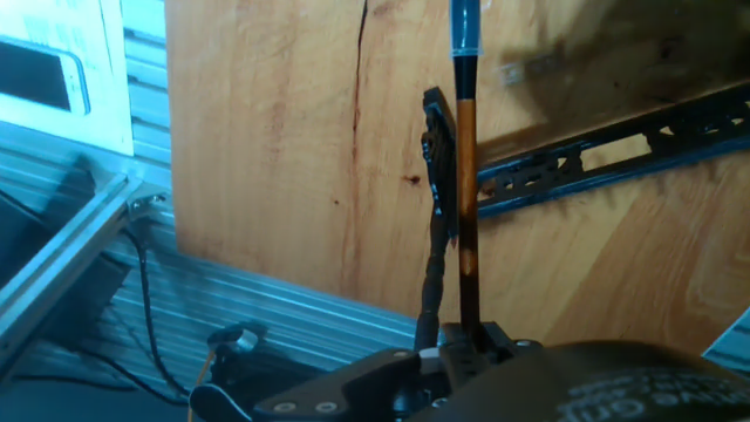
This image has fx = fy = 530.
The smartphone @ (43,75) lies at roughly five hundred thirteen millimetres from the camera.
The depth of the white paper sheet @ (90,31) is four hundred seventy-seven millimetres.
